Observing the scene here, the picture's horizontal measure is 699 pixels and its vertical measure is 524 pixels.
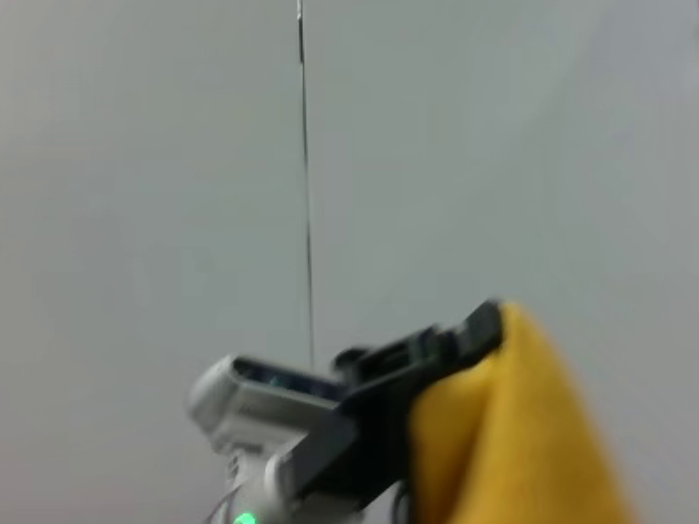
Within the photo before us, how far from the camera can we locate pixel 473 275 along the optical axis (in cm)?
89.1

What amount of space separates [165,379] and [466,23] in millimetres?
405

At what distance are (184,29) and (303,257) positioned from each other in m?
0.211

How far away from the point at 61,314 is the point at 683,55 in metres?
0.601

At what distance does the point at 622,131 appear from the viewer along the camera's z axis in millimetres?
951

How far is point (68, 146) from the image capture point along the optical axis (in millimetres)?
836

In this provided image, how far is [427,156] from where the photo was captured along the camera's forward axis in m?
0.902

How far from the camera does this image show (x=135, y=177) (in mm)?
840

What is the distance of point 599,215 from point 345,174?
0.228m

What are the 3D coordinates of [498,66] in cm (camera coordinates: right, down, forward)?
(13.2, -17.4, 94.1)

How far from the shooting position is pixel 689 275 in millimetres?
931

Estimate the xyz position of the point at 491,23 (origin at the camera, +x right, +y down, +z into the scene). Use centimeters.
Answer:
(12.7, -21.3, 95.1)

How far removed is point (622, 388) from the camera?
2.944 ft

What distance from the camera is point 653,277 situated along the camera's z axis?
0.925 m

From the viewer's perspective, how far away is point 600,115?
95.1 centimetres

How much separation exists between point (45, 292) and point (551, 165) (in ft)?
1.411

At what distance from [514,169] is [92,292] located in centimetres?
36.3

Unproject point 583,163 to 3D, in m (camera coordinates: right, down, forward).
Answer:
(0.206, -0.087, 0.935)
